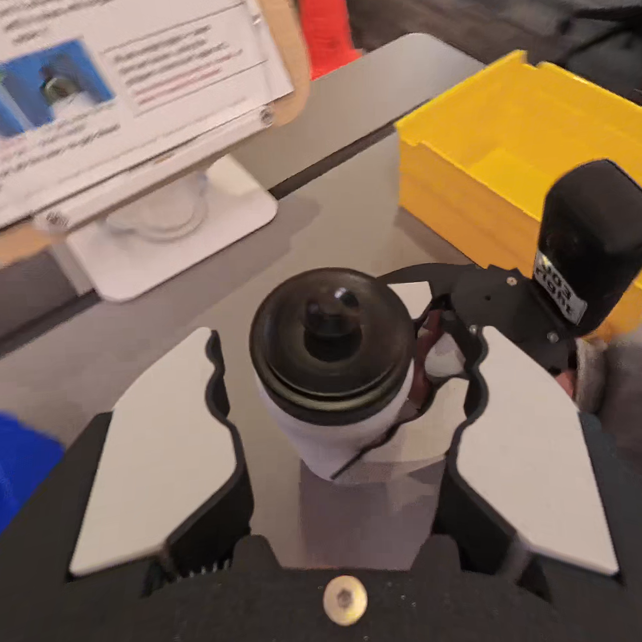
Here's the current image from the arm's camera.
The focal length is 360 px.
Input: Between the orange cone located at (323,7) and the lid located at (330,340), what's the distance? (in centimeters)
Output: 201.6 cm
Input: please estimate depth for the yellow bin located at (571,146)
(in centimeters)
Output: 43.0 cm
Input: Say the depth of the white stand located at (231,214). (in centimeters)
Output: 46.5 cm
Input: I'm wondering how far the spot at (206,419) is from the white stand located at (231,214). (in centimeters)
Output: 41.8 cm
Input: Guess how far the spot at (623,42) is from the lens. (in centimeters)
Output: 178.2 cm
